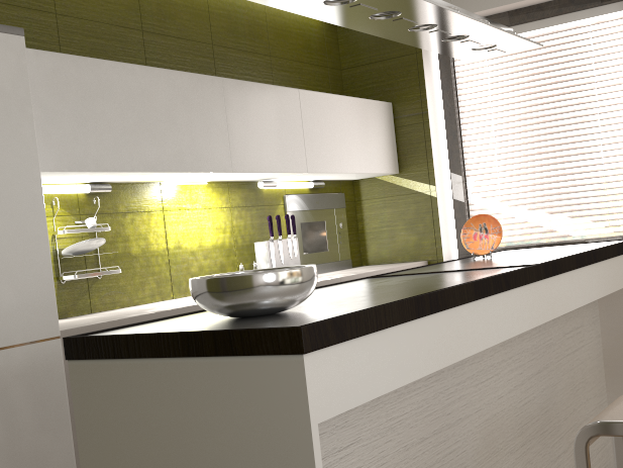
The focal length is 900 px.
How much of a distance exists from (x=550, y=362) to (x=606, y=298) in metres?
0.81

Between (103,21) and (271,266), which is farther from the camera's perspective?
(271,266)

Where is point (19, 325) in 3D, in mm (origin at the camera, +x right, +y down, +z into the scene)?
(-925, 291, 2806)

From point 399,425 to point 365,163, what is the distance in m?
2.85

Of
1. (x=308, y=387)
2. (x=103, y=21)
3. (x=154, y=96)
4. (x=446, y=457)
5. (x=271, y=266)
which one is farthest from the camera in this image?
(x=271, y=266)

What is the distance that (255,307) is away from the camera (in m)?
2.04

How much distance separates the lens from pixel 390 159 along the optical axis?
17.8 ft

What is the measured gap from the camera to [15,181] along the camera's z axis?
2.85 meters

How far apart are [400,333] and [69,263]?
196 cm

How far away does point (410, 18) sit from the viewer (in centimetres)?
302

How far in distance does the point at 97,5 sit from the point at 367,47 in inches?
83.4

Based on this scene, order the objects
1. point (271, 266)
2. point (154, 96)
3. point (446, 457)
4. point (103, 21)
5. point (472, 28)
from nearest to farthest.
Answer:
point (446, 457) → point (472, 28) → point (154, 96) → point (103, 21) → point (271, 266)

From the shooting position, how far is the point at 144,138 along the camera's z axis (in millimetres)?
3591

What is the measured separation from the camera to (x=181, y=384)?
1880 millimetres

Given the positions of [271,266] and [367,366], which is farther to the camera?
[271,266]

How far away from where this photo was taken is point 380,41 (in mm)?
5553

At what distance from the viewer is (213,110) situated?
399 centimetres

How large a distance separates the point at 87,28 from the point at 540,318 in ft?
7.39

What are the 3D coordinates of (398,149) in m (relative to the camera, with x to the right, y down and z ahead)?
(0.53, -0.52, 5.52)

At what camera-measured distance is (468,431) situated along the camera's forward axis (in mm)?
2861

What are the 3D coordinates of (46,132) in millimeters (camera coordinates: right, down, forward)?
(-934, -356, 3158)

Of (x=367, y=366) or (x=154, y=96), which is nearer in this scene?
(x=367, y=366)

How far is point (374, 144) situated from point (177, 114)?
176 cm
